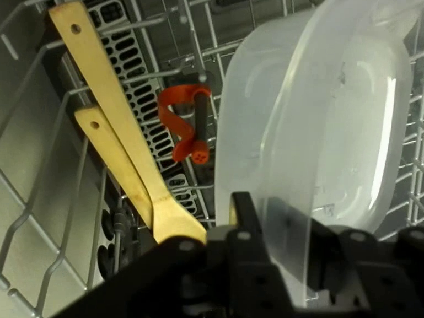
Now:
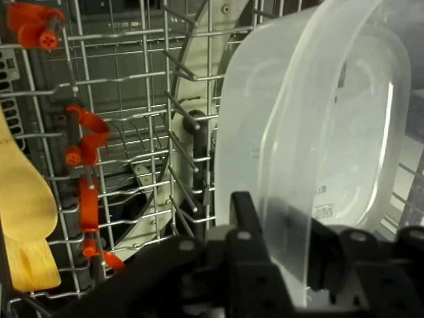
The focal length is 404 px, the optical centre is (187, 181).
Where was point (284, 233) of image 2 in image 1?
on the gripper
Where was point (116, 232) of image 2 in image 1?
hidden
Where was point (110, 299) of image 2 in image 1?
on the gripper
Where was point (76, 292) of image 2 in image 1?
hidden
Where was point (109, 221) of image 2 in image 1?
hidden
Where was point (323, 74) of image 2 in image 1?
moved
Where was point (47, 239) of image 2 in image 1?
hidden
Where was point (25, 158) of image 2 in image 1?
[182, 208]
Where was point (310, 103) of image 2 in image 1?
moved
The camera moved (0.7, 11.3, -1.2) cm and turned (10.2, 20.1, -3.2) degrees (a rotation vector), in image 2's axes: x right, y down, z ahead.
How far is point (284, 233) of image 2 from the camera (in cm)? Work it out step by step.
Same point in image 1: it moves with the camera, so can't triangulate
Depth by eye ≈ 14.5 cm
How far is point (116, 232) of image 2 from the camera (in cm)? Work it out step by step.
Same point in image 1: hidden, so can't triangulate
Depth by eye ≈ 49.7 cm
